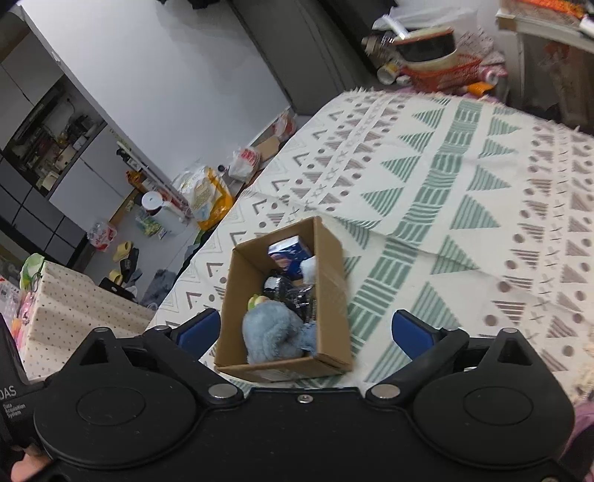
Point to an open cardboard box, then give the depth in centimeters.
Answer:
(332,281), 33.7 centimeters

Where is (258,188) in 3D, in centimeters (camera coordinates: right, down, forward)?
(-10.8, -13.0, 63.1)

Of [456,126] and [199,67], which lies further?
[199,67]

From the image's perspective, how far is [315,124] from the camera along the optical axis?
673 mm

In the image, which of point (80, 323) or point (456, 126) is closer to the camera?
point (456, 126)

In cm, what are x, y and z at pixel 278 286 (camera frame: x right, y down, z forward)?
(-4.2, 6.6, 43.0)

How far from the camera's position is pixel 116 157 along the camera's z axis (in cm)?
191.1

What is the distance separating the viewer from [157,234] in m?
1.63

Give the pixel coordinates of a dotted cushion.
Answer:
[74,307]

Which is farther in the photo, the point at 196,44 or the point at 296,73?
the point at 296,73

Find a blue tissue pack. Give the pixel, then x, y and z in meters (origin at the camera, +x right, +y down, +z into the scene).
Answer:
(290,254), at (-0.022, 0.014, 0.404)

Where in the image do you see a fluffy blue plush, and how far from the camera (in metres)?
[270,329], 0.318 metres

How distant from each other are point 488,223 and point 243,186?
1327mm

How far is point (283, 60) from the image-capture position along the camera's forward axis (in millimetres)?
1347

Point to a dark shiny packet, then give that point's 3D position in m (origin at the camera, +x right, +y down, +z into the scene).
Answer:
(293,292), at (-0.018, 0.069, 0.393)

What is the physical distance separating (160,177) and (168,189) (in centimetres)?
9.8

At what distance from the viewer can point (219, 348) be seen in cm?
33.0

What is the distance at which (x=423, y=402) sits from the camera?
5.0 centimetres

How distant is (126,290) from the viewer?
1.31 m

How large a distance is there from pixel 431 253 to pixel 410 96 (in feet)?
1.44

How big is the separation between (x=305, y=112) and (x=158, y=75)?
3.032 ft

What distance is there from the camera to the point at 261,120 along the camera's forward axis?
1.57 metres

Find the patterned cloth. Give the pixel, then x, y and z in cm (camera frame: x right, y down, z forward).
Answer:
[463,207], at (23.6, -5.5, 36.4)
